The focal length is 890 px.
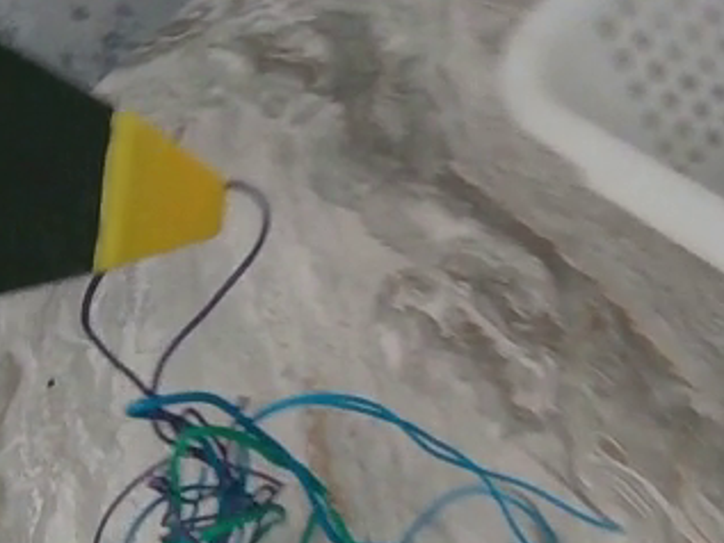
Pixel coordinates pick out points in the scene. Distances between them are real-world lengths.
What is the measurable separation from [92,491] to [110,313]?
0.098 meters

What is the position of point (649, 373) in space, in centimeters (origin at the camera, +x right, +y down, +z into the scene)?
(10.5, 3.7, 31.5)

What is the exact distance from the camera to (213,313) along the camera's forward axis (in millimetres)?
432

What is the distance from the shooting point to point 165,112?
544mm

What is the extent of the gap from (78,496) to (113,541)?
33 millimetres

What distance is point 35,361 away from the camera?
46.7cm

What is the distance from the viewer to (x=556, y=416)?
322mm

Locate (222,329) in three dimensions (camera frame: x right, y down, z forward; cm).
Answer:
(-6.3, 2.7, 42.3)

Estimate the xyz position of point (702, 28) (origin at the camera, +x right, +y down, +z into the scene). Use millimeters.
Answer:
(122, -87, 310)

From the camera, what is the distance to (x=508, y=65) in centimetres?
28.2

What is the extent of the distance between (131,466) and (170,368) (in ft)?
0.158

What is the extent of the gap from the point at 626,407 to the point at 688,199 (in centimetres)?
11.2

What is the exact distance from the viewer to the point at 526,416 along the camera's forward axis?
12.91 inches

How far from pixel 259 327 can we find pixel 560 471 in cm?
16.2

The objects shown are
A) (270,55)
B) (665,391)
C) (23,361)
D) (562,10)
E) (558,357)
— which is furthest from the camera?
(270,55)

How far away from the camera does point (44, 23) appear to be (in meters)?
0.628

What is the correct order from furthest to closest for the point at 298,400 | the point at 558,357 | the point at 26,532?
the point at 26,532, the point at 298,400, the point at 558,357

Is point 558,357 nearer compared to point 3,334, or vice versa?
point 558,357

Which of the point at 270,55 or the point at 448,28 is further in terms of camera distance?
the point at 270,55

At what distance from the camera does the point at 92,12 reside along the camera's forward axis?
2.113 feet

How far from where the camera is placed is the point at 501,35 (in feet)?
1.488

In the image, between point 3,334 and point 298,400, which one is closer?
point 298,400

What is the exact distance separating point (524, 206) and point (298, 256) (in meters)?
0.111
